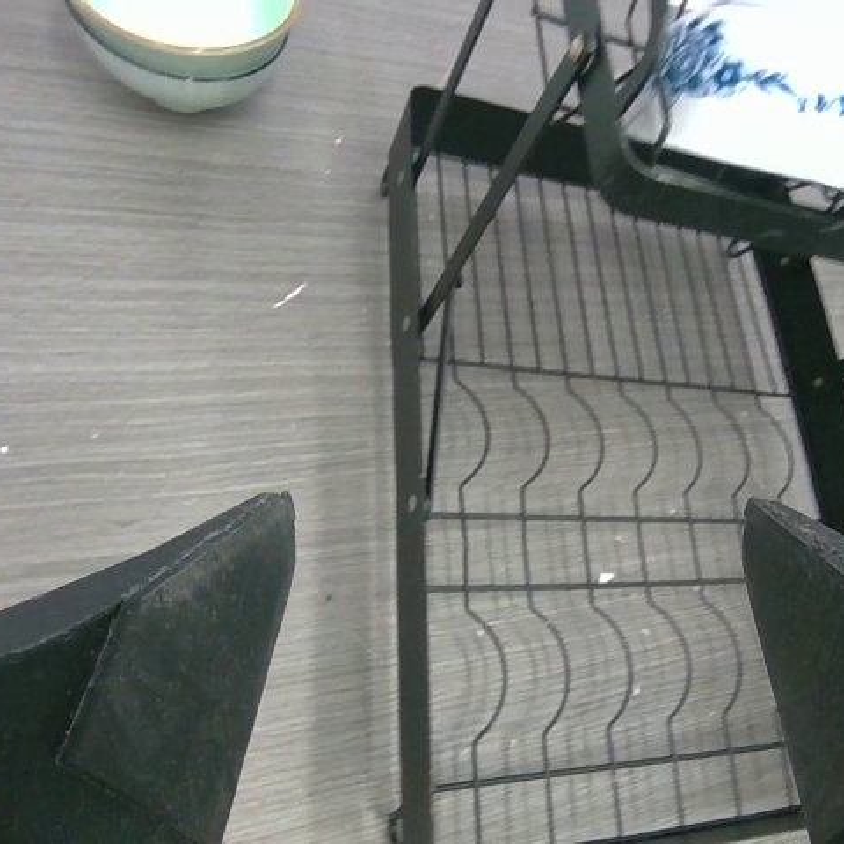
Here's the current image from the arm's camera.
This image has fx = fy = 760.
[INFO] sideways alignment to the floral blue-and-white bowl located at 816,97 (m; count left as positive): -0.079
[INFO] axial distance tip to the rack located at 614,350 (m): 0.269
[INFO] remaining stroke from the gripper tips to the floral blue-and-white bowl located at 816,97 (m): 0.114
[INFO] the rack horizontal side vs hand: right
